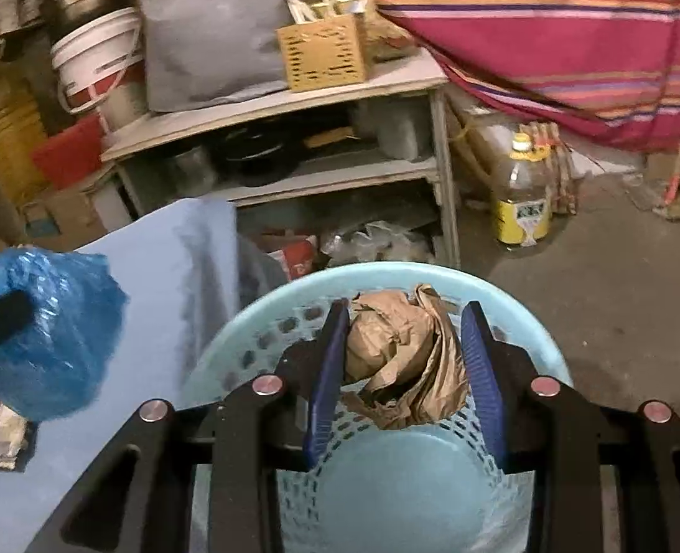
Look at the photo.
With the surface at x=239, y=23 as zero, what's the depth of the surface at x=286, y=189? I need it in centimetres. A rough figure will do. Answer: approximately 20 cm
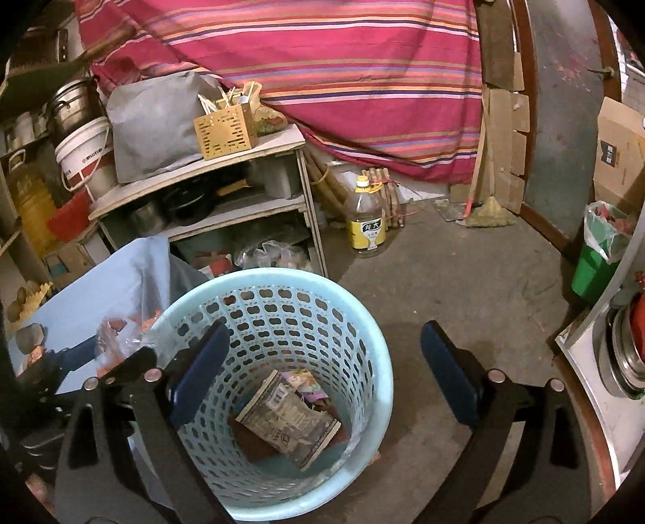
With the surface at x=182, y=380 as zero, what's the depth of the surface at x=508, y=159? I need it in centimetres. A rough figure will do. Answer: approximately 95 cm
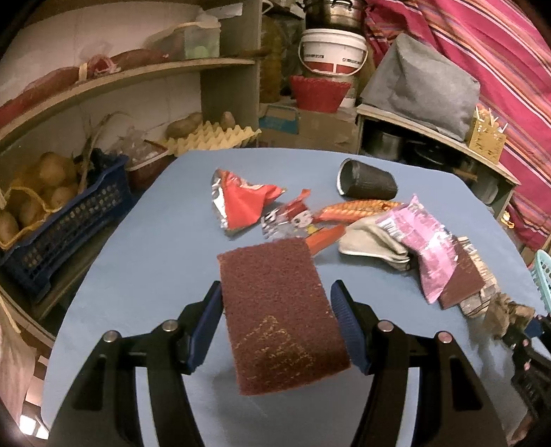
With the surface at x=116, y=333 as zero, what's the depth of the surface at x=243, y=290? I need it in centimetres. A rough figure will do. Answer: approximately 5 cm
